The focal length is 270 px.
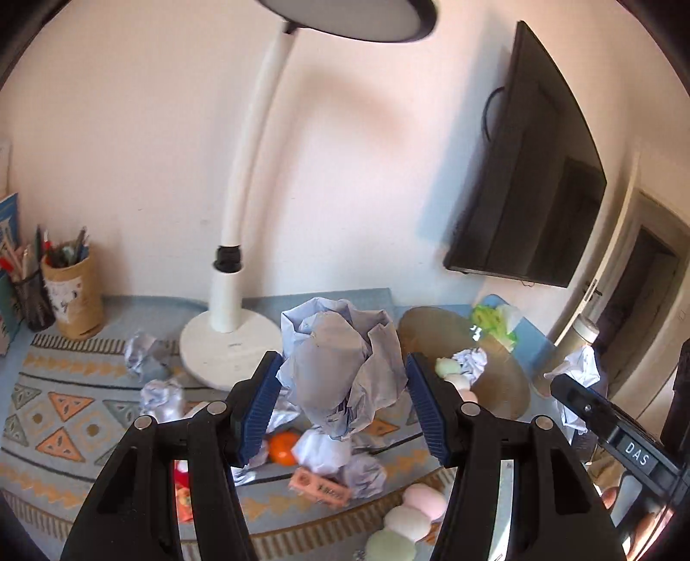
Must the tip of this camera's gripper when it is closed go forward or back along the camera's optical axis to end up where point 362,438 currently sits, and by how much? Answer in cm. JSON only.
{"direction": "forward", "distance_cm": 16.4}

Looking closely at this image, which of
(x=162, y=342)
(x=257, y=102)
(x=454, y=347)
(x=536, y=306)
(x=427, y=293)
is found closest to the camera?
(x=257, y=102)

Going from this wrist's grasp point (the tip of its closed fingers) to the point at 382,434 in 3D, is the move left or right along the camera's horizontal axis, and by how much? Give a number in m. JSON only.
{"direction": "right", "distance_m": 0.053}

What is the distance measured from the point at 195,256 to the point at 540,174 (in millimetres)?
689

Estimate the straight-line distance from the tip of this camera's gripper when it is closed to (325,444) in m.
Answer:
0.142

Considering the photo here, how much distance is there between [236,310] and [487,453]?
359 mm

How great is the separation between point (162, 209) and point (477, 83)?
602 mm

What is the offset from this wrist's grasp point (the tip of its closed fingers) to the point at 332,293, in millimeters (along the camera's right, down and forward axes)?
(-18, -25, 378)

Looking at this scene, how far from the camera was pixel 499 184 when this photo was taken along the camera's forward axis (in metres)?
0.387

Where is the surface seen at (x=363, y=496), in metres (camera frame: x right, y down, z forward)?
(0.022, 0.215, 0.212)

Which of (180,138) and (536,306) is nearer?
(180,138)

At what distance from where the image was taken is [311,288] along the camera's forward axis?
1.597ft

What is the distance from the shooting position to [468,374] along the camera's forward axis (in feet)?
1.340

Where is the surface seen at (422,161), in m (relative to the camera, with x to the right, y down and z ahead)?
(0.145, -0.227, 0.422)

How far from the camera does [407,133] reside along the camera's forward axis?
38.1 centimetres

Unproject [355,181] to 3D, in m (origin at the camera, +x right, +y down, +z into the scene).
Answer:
(0.021, -0.171, 0.402)

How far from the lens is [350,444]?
23.1cm

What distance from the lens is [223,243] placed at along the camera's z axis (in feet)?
0.995

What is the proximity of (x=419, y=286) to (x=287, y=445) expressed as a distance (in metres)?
0.468

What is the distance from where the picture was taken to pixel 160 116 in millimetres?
229

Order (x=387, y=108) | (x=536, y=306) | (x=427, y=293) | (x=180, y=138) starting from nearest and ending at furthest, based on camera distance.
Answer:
1. (x=180, y=138)
2. (x=387, y=108)
3. (x=427, y=293)
4. (x=536, y=306)

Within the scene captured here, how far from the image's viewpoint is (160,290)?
36.2 centimetres

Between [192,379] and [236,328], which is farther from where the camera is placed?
[236,328]

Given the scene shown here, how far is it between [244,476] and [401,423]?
220 millimetres

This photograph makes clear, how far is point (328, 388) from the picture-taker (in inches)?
4.01

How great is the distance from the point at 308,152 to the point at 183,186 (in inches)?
7.28

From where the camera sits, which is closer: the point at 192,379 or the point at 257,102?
the point at 257,102
